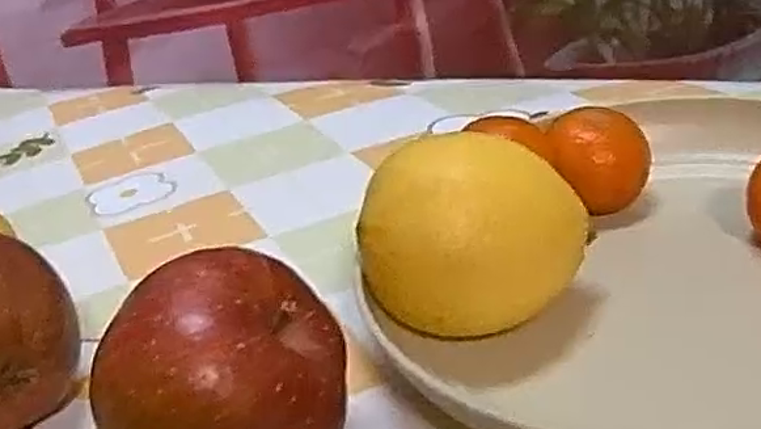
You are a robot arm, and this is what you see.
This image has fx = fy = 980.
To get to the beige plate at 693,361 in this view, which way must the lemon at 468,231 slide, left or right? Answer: right
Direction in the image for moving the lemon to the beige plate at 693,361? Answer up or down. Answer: down
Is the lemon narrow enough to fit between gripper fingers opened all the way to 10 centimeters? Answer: yes
